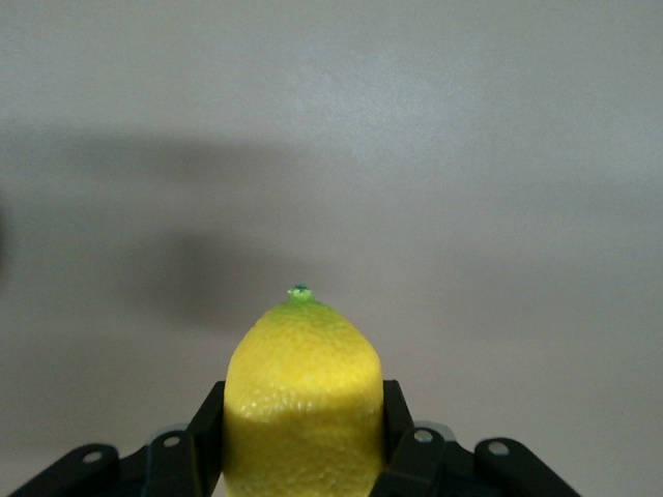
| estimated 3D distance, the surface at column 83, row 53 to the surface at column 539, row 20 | 33.0cm |
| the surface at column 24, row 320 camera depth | 32.1cm |
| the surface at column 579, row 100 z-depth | 31.6cm |
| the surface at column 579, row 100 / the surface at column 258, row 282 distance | 29.6cm |
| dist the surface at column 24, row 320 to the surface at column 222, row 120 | 22.8cm |
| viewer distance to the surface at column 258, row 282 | 33.1cm |
